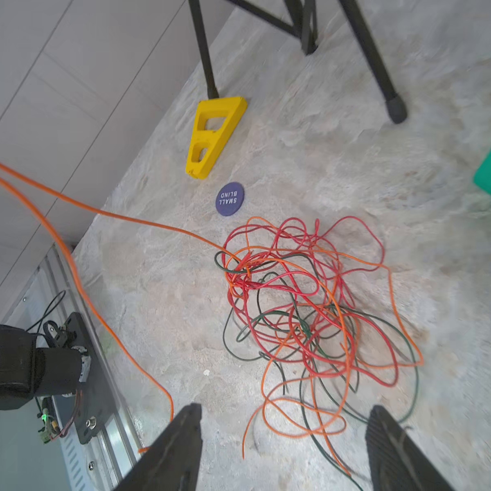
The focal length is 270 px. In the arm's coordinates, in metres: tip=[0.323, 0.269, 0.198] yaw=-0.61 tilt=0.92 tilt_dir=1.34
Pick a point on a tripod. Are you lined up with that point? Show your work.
Tripod: pixel (302, 29)
Spot straight below the gripper: (373, 390)
Error right in the picture ≈ -0.030 m
Error up in the picture ≈ 0.392 m
Picture right, in the arm's axes = (cos(yaw), sin(yaw)) = (cos(-0.61), sin(-0.61)) = (0.820, -0.573)
Picture up, in the arm's axes = (-sin(yaw), cos(yaw)) = (0.573, 0.820)
Move = error right × picture right + error up × picture up = -0.030 × (0.820, -0.573) + 0.392 × (0.573, 0.820) = (0.200, 0.339) m
Target = tip + move = (0.323, 0.269) + (0.200, 0.339) = (0.523, 0.608) m
Distance to move = √(0.200² + 0.339²) = 0.394 m
Lined up (within 0.02 m)? 0.394 ≥ 0.02, so no
